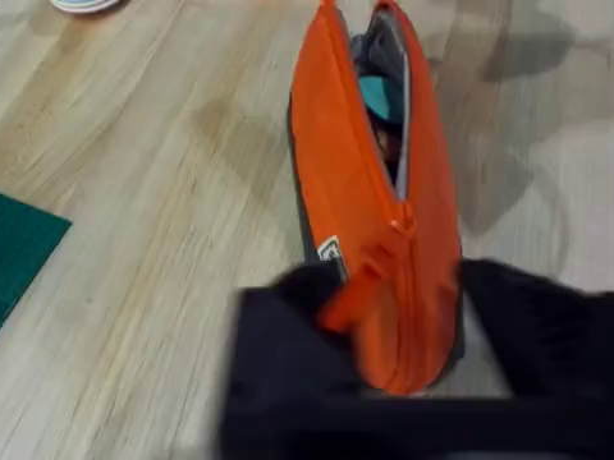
Which is closer to where the photo was taken from, the spot at (5, 22) or the spot at (73, 234)?
A: the spot at (5, 22)
B: the spot at (73, 234)
B
Which is closer to where the photo was taken from, the spot at (347, 225) or the spot at (163, 64)?
A: the spot at (347, 225)
B: the spot at (163, 64)
A
Which is closer to where the photo was taken from, the spot at (324, 50) or the spot at (91, 276)?
A: the spot at (324, 50)
B: the spot at (91, 276)
A
Estimate the camera's range to the spot at (76, 322).
A: 14 cm
B: 7 cm
C: 28 cm
C
Next, the distance between the spot at (91, 276) and the spot at (5, 22).
A: 28 cm
B: 45 cm
C: 74 cm
A
